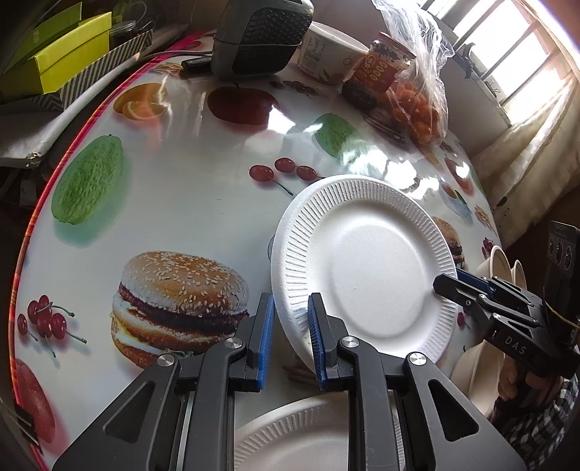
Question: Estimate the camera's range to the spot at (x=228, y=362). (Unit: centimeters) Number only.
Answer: 7

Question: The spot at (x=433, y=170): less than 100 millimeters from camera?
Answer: no

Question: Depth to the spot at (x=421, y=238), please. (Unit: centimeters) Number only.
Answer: 18

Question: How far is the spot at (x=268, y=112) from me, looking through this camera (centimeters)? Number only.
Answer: 22

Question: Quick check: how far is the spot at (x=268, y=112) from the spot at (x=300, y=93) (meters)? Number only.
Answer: 0.08

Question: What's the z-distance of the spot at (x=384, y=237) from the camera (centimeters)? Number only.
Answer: 18

